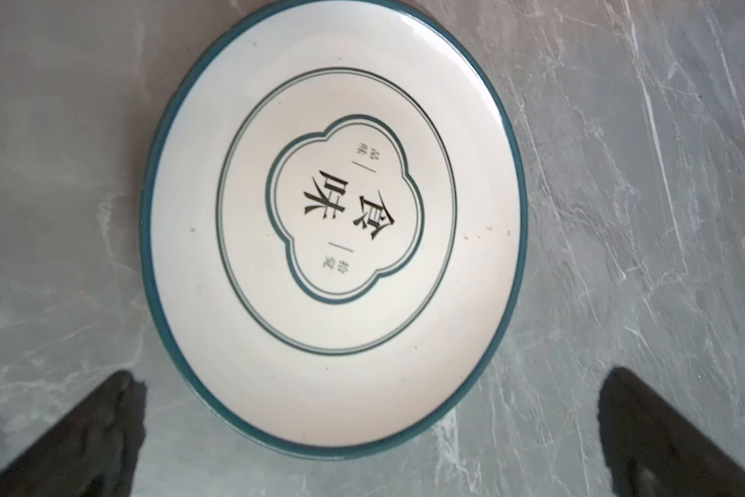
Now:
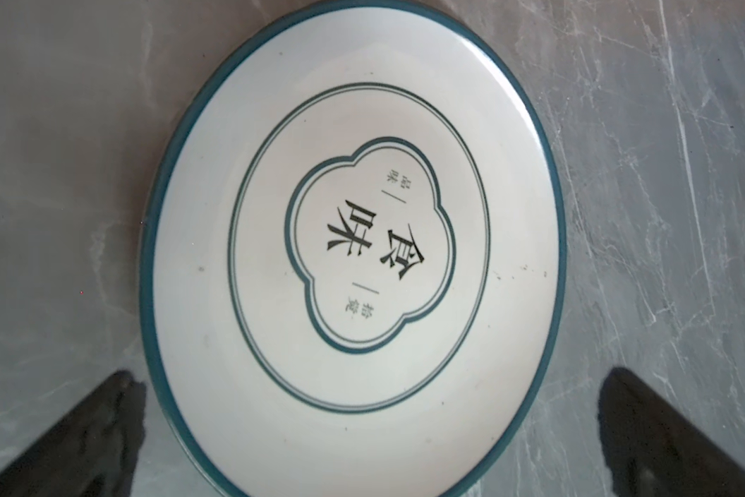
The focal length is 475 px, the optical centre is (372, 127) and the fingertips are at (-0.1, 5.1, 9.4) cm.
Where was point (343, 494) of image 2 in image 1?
[326, 421]
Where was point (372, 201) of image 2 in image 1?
[344, 171]
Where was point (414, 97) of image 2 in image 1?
[380, 79]
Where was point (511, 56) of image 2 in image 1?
[473, 39]
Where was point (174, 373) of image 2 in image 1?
[174, 318]
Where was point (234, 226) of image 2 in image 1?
[220, 193]
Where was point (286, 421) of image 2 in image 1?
[273, 360]
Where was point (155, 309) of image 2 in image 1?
[154, 263]
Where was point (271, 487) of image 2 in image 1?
[262, 414]
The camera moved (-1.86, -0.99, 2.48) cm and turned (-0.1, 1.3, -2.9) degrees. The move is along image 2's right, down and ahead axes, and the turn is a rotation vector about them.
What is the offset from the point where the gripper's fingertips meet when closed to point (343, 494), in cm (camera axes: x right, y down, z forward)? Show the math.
Same point in image 1: (326, 421)
Lens distortion: small
With the camera's turn undone = (326, 421) rotated by (0.1, -1.3, 2.9) degrees = (300, 418)
Disparity in y = 418 - 494 = -76 px
Pixels from centre = 418 - 127 = 291 px
Depth = (focal length * move down - pixels from centre * move ahead) / disparity = (475 * (-0.99) - 291 * 2.48) / (-76) = (-470.25 - 721.68) / (-76) = -1191.93 / (-76) = 15.7 cm
Right of the camera ≈ -1.0 cm
Down from the camera ≈ 11.4 cm
From the fingertips = (right, down, depth) - fingertips = (-1.0, 11.4, 15.7) - (-0.1, 5.1, 9.4) = (-0.9, 6.3, 6.3) cm
Between the fingers? no
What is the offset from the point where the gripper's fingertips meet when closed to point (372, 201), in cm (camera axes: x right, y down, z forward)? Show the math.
Same point in image 1: (344, 171)
Lens distortion: small
With the camera's turn undone = (344, 171) rotated by (0.1, -1.3, 2.9) degrees = (331, 168)
Disparity in x = 331 - 372 = -41 px
Pixels from centre = 331 - 372 = -41 px
Depth = (focal length * move right - pixels from centre * move ahead) / disparity = (475 * (-1.86) - (-41) * 2.48) / (-41) = (-883.5 - (-101.68)) / (-41) = -781.82 / (-41) = 19.1 cm
Right of the camera ≈ 0.0 cm
Down from the camera ≈ 2.8 cm
From the fingertips = (right, down, depth) - fingertips = (0.0, 2.8, 19.1) - (-0.1, 5.1, 9.4) = (0.1, -2.3, 9.7) cm
Between the fingers? no
